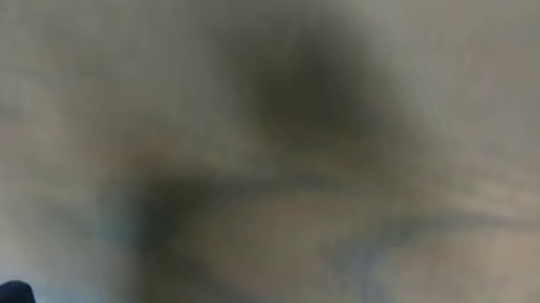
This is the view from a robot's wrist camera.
Measured from the camera, point [197, 84] is 27 centimetres away.
Point [468, 28] has a depth from the camera of 29 centimetres.
The 3D distance between point [74, 42] and point [169, 21] comes to 4 centimetres.
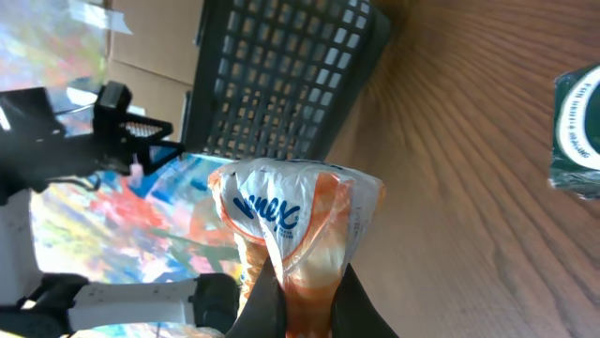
Measured from the camera, point [135, 216] is 118 centimetres away.
Point [523, 178] has a depth from the camera of 19 centimetres.
The 3D distance between point [523, 178] and point [248, 36] comes to 40 centimetres.
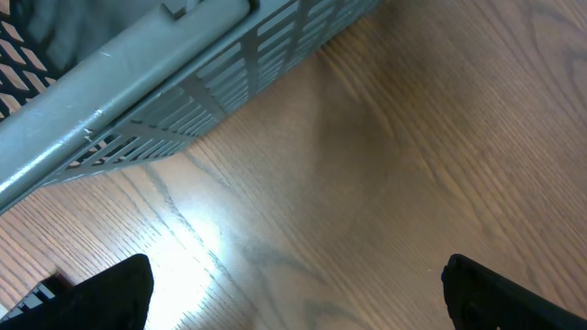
Measured from the camera, point [553, 37] is 39 centimetres away.
Point [390, 199] has a depth from the camera of 37 centimetres.
The 3D distance between point [456, 113] and point [390, 199] comes to 14 centimetres.
